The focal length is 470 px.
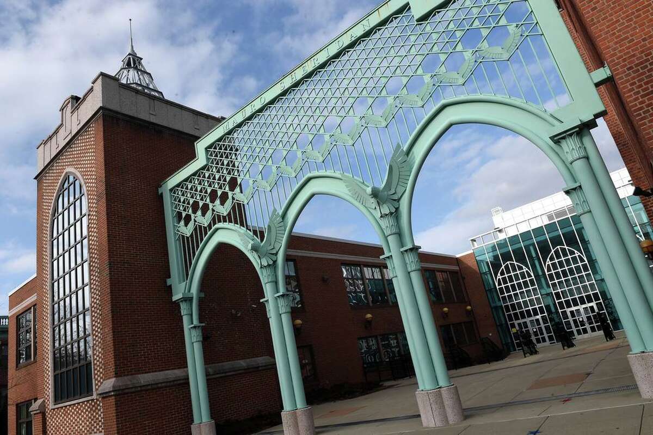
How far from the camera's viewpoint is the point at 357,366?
21.0 meters

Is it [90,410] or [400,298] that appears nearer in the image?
[400,298]

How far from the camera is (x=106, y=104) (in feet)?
45.9

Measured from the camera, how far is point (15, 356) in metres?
20.1

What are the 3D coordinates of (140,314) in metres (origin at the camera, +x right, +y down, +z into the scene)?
(-4.90, 2.57, 12.41)

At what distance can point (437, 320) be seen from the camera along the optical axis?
2797 centimetres

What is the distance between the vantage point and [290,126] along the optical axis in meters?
10.6

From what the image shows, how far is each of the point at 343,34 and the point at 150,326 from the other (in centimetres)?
882

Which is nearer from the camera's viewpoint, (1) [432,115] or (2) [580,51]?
(1) [432,115]

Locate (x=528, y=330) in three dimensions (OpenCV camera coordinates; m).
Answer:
(13.55, 7.55, 31.58)

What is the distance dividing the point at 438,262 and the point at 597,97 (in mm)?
26308

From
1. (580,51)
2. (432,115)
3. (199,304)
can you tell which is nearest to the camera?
(432,115)

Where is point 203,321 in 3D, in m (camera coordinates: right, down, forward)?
(-3.54, 2.99, 13.57)

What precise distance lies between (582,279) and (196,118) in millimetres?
26240

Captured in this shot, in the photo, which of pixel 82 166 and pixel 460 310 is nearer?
pixel 82 166

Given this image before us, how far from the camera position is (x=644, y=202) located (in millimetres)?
9828

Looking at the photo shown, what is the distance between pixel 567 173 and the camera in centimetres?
671

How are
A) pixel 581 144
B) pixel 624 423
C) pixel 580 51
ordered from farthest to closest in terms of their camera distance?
pixel 580 51 → pixel 581 144 → pixel 624 423

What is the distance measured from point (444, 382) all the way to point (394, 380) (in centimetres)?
1468

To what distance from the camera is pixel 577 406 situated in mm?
6582

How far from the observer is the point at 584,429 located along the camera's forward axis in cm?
527

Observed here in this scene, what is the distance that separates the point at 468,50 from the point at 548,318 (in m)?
28.5

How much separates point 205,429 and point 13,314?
1483 cm
